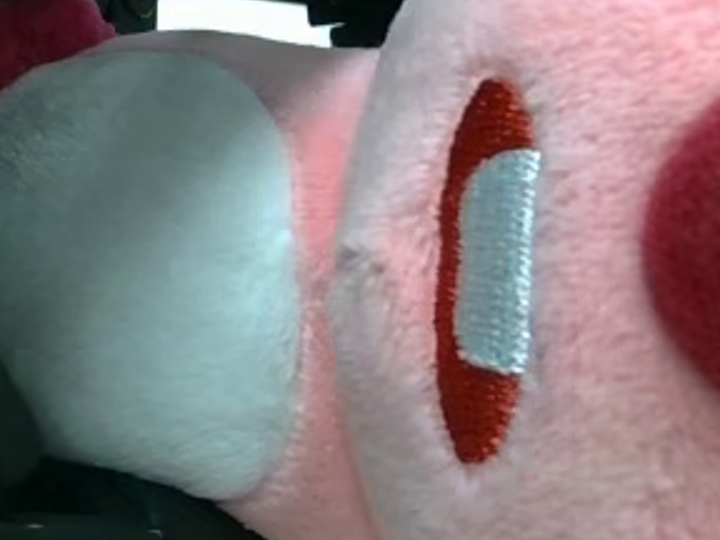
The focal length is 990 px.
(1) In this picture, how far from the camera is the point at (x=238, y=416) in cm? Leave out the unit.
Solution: 9.0
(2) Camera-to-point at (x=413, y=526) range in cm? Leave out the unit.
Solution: 8.2
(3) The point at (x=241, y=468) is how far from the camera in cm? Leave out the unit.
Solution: 9.1
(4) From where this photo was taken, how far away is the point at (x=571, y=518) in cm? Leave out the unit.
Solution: 7.2
